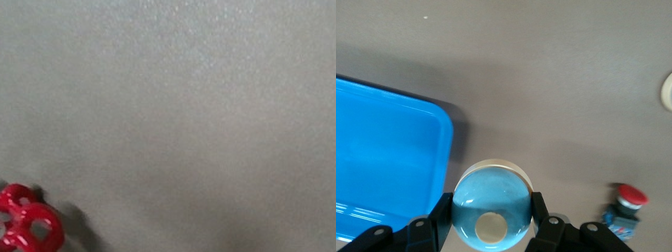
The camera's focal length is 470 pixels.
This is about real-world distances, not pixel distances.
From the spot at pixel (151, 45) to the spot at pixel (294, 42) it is 44 mm.
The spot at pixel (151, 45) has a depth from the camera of 152 mm.
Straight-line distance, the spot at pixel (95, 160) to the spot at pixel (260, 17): 69 mm.
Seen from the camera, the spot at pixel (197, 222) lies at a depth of 151 mm.
